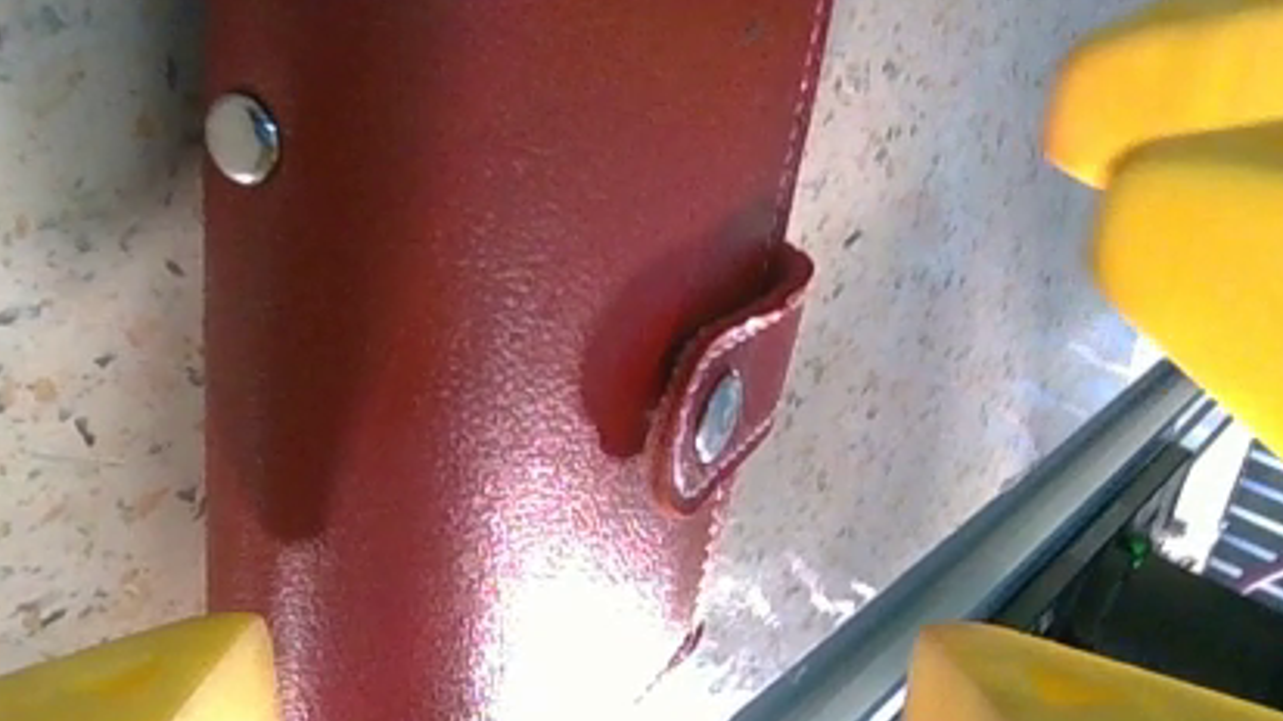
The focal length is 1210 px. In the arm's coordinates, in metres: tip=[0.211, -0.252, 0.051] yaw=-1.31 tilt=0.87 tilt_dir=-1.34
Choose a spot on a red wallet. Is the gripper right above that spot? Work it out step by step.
Red wallet: pixel (479, 489)
Going straight down, the gripper lands at: (419, 567)
Offset right in the picture ≈ 0.007 m
Offset up in the picture ≈ 0.004 m
Picture right, in the arm's axes = (cos(yaw), sin(yaw)) = (cos(-1.31), sin(-1.31)) = (0.258, -0.966)
Picture up, in the arm's axes = (-sin(yaw), cos(yaw)) = (0.966, 0.258)
Move = offset right * picture right + offset up * picture up = 0.007 * (0.258, -0.966) + 0.004 * (0.966, 0.258) = (0.006, -0.006) m
Goal = tip + move = (0.211, -0.252) + (0.006, -0.006) = (0.217, -0.258) m
Length of the move = sqrt(0.006^2 + (-0.006)^2) = 0.008 m
Lined up (within 0.02 m)? 0.008 < 0.02, so yes
